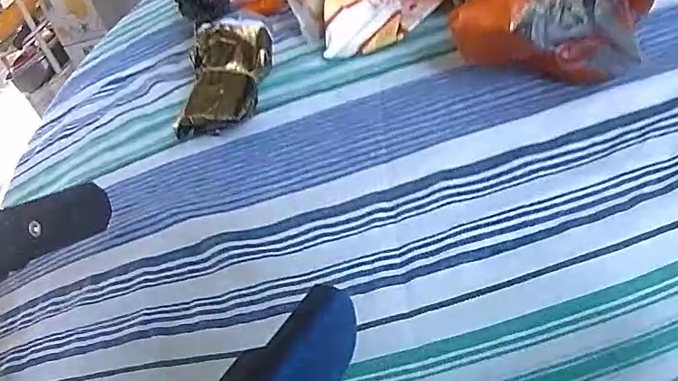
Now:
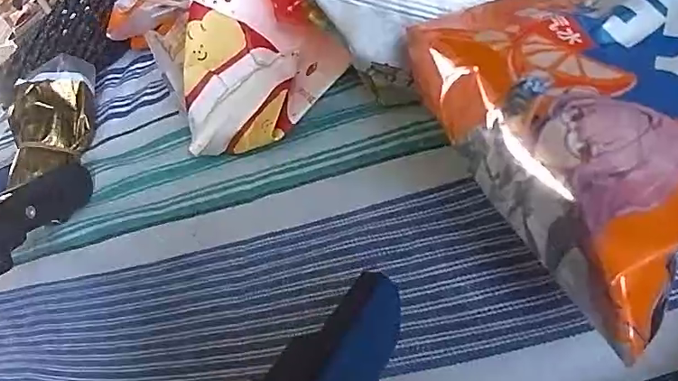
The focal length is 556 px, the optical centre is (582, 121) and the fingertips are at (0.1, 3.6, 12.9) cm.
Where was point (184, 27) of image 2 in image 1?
out of view
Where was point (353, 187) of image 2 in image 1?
[447, 60]
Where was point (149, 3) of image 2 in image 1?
out of view
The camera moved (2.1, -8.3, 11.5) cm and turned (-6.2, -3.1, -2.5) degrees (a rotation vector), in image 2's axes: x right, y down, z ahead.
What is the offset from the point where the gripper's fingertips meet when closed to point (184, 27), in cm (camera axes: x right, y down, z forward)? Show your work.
Match in image 1: out of view, so can't triangulate
Estimated depth: about 17.8 cm
Right of the camera: about -15.9 cm
Down from the camera: about -3.8 cm
From the fingertips = (right, down, depth) - fingertips = (-15.9, -3.8, 17.8) - (0.1, 3.6, 12.9) = (-16.0, -7.4, 4.9) cm
Between the fingers? no
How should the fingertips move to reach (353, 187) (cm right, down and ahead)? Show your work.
Match in image 1: (447, 60)
Lens distortion: large, but it has little effect on this depth
Without the rotation = (447, 60) rotated by (6.2, 3.1, 2.5) degrees = (480, -6)
Disparity in y = -6 - 187 = -193 px
Pixels from centre = -6 - 121 = -127 px
Depth = (focal length * move down - pixels from centre * move ahead) / disparity = (556 * (-8.3) - (-127) * 11.5) / (-193) = (-4614.8 - (-1460.5)) / (-193) = -3154.3 / (-193) = 16.3 cm
Right of the camera: about -7.2 cm
Down from the camera: about 2.1 cm
From the fingertips = (right, down, depth) - fingertips = (-7.2, 2.1, 16.3) - (0.1, 3.6, 12.9) = (-7.3, -1.5, 3.4) cm
Between the fingers? no
